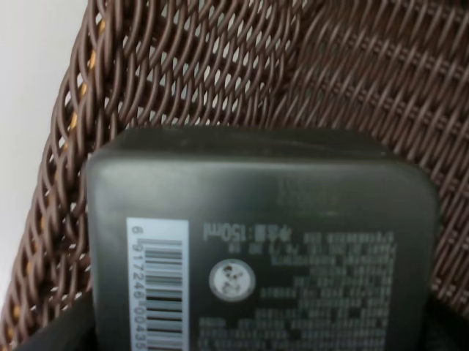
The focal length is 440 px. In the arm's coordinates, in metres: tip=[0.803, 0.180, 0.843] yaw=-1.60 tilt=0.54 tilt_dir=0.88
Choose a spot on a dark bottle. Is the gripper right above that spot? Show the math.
Dark bottle: pixel (256, 249)
Spot straight below the gripper: (250, 286)
Error right in the picture ~ 0.019 m
Error up in the picture ~ 0.022 m
Picture right, in the arm's axes = (cos(yaw), sin(yaw)) = (cos(-1.60), sin(-1.60)) = (-0.029, -1.000)
Picture up, in the arm's axes = (-sin(yaw), cos(yaw)) = (1.000, -0.029)
Move = error right * picture right + error up * picture up = 0.019 * (-0.029, -1.000) + 0.022 * (1.000, -0.029) = (0.021, -0.020) m
Goal = tip + move = (0.803, 0.180) + (0.021, -0.020) = (0.824, 0.160) m
Distance to move = sqrt(0.021**2 + (-0.020)**2) = 0.029 m
Lined up (within 0.02 m)? 0.029 >= 0.02, so no
